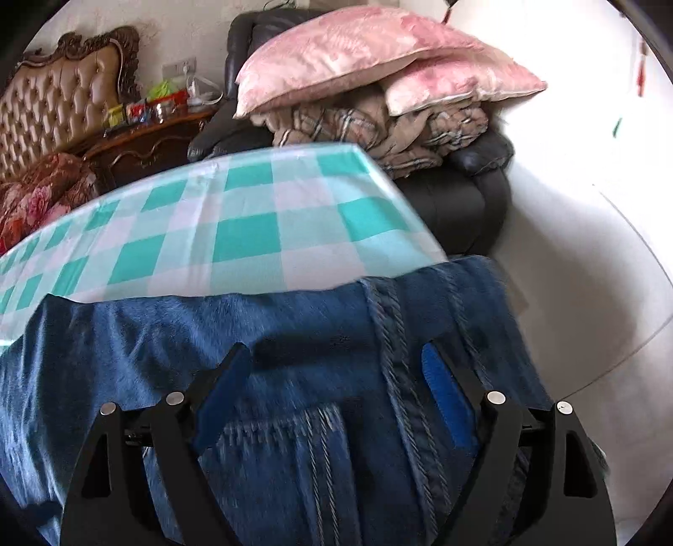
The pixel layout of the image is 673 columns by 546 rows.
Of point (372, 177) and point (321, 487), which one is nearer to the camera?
point (321, 487)

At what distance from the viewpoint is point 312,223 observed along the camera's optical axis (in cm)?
22.0

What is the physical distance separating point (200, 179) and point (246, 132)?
25.9 cm

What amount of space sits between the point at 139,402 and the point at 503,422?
15.6 centimetres

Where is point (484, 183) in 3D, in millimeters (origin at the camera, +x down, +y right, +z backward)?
(-274, 419, -622)

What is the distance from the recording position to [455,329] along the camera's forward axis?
11.4cm

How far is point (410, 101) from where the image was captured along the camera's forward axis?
0.468 meters

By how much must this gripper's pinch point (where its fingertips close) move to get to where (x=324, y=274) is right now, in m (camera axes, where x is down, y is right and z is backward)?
(-0.040, -0.010, -0.054)

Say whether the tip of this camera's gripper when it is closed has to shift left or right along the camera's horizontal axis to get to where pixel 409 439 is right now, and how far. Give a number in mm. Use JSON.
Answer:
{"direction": "right", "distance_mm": 29}

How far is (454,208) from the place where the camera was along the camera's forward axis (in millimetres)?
599

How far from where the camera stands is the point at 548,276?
600 mm

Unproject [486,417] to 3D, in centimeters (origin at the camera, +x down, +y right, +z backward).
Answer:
(4.3, 4.6, -6.3)

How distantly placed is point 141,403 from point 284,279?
12.4 centimetres

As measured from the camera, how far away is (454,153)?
61.3 centimetres

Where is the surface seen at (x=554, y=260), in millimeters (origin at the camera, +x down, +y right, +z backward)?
(-56, 642, -572)

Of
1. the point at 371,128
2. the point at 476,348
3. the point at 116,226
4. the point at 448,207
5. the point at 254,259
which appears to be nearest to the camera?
the point at 476,348

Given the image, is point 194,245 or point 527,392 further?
point 194,245

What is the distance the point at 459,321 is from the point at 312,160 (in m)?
0.265

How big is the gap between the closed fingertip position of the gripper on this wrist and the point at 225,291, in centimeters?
9.4

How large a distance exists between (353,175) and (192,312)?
22.7 cm

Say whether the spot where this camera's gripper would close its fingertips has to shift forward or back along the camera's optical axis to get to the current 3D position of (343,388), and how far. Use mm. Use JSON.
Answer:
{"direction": "back", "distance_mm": 24}

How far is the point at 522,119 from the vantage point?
0.529 m

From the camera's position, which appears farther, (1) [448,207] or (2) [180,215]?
(1) [448,207]

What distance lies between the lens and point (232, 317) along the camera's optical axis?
0.408 feet

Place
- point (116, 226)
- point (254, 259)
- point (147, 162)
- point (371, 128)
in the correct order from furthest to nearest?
point (147, 162) > point (371, 128) > point (116, 226) > point (254, 259)

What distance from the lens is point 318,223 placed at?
22.0cm

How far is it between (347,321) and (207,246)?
0.147 metres
